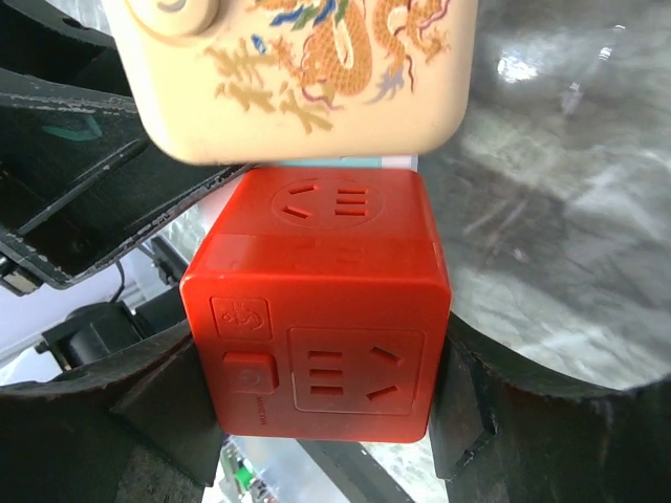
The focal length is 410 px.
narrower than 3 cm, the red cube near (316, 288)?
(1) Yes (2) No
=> (2)
